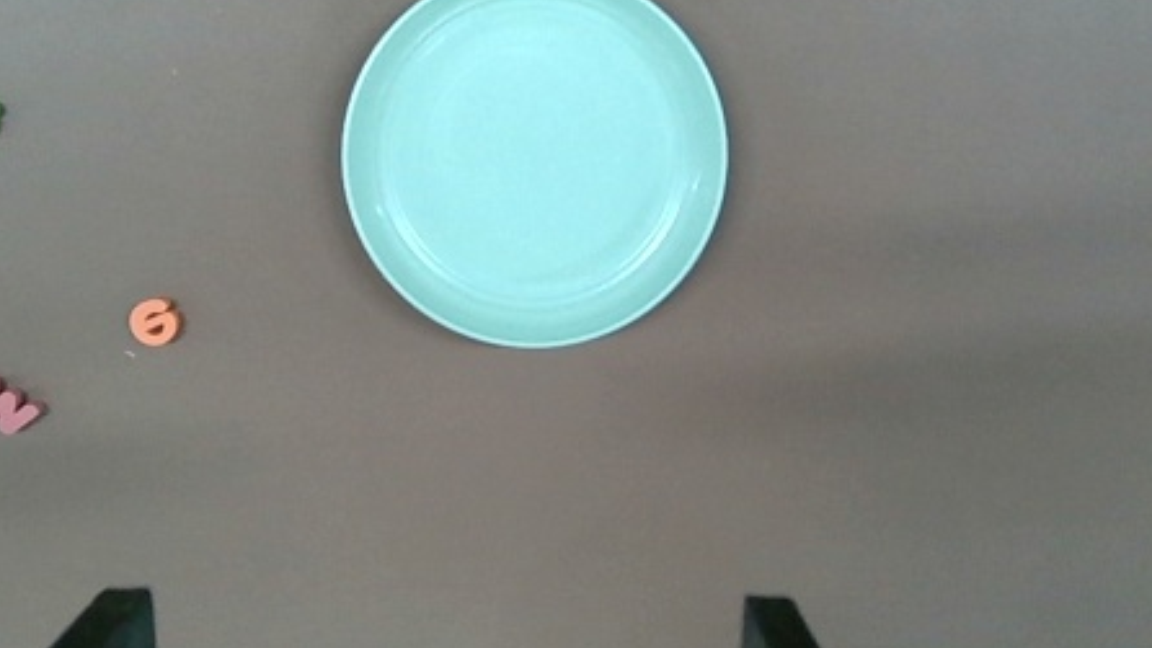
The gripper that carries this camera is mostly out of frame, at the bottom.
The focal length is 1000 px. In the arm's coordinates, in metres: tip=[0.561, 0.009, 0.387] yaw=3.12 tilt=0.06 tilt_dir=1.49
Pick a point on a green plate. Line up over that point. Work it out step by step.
Green plate: at (533, 156)
Where the gripper would land: (498, 240)
Gap right in the image ≈ 0.019 m
Gap up in the image ≈ 0.045 m
Image right, in the arm's axes = (cos(yaw), sin(yaw)) = (cos(3.12), sin(3.12)) = (-1.000, 0.022)
Image up, in the arm's axes = (-sin(yaw), cos(yaw)) = (-0.022, -1.000)
Move = gap right × image right + gap up × image up = 0.019 × (-1.000, 0.022) + 0.045 × (-0.022, -1.000) = (-0.020, -0.045) m
Goal = tip + move = (0.561, 0.009) + (-0.020, -0.045) = (0.541, -0.036) m
Distance to move = √((-0.020)² + (-0.045)²) = 0.049 m
Already lined up (within 0.02 m)? 0.049 ≥ 0.02, so no
